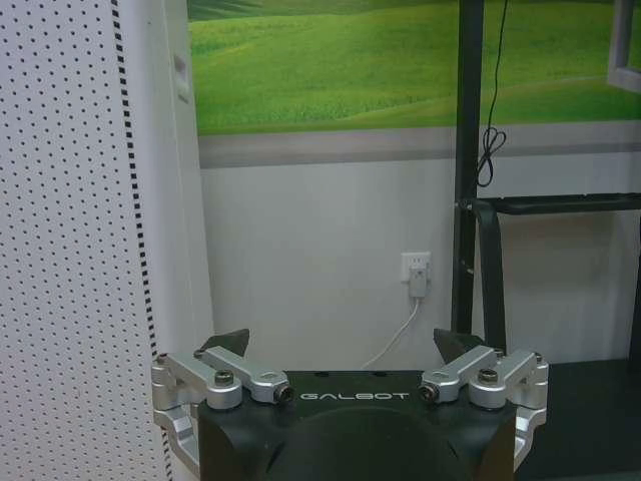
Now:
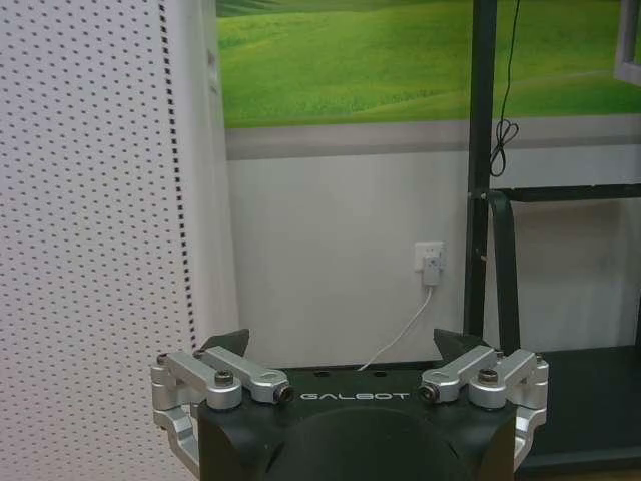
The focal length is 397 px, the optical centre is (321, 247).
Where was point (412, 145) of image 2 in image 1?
[398, 153]
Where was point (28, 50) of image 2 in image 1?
out of view
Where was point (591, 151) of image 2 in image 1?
[583, 159]
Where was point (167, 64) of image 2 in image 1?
[122, 71]
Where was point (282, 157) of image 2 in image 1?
[264, 165]
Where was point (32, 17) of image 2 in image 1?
out of view
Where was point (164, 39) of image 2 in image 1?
[119, 44]
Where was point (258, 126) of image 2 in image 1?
[239, 133]
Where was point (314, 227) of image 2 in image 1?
[297, 237]
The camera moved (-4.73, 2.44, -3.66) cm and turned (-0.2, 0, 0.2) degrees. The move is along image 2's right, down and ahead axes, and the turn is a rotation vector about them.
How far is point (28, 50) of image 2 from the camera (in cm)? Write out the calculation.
Match in image 1: out of view, so can't triangulate
Depth by eye ≈ 54.3 cm
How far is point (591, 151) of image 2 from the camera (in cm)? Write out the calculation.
Match in image 1: (583, 159)
Lens distortion: small
Without the rotation = (583, 159) rotated by (0.2, 0, -0.2) degrees = (583, 157)
Parallax in x = 583 - 591 = -8 px, too small to triangulate
Depth by eye ≈ 112.3 cm
